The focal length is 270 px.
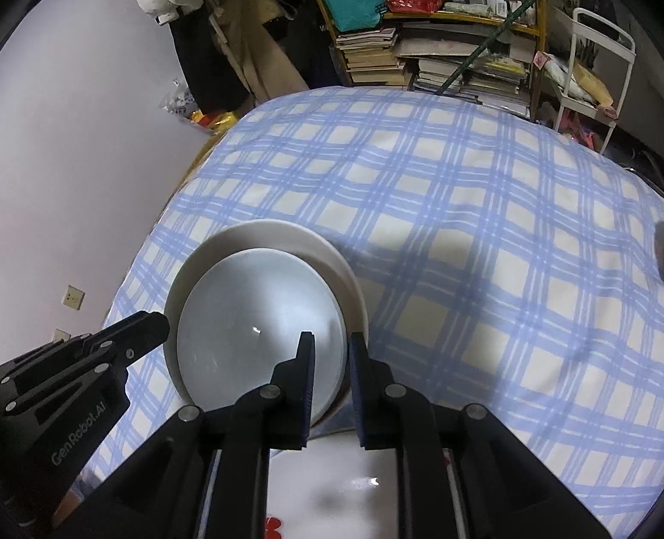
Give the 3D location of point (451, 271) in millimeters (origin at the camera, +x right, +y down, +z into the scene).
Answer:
(84, 1, 173)

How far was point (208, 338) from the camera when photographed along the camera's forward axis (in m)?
0.158

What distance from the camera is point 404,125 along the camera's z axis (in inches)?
10.04

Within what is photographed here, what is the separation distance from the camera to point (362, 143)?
26.1 cm

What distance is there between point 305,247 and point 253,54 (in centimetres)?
94.3

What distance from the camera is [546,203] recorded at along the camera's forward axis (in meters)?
0.174

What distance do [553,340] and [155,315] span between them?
0.260 m

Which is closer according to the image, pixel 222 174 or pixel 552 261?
pixel 552 261

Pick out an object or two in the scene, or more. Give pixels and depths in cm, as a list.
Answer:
- pale plate (261, 327): 16.1 cm

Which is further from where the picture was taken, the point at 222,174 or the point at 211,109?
the point at 211,109

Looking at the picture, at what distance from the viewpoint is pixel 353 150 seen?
25.9 cm

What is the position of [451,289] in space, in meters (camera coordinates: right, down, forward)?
(0.082, 0.013, 0.168)

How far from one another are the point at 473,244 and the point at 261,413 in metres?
0.176

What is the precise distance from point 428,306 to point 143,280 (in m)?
0.344

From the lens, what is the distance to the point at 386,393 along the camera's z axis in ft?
0.253

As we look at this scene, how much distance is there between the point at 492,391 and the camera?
5.45 inches

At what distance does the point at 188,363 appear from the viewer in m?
0.150

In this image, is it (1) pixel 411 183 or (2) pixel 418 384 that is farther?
(1) pixel 411 183
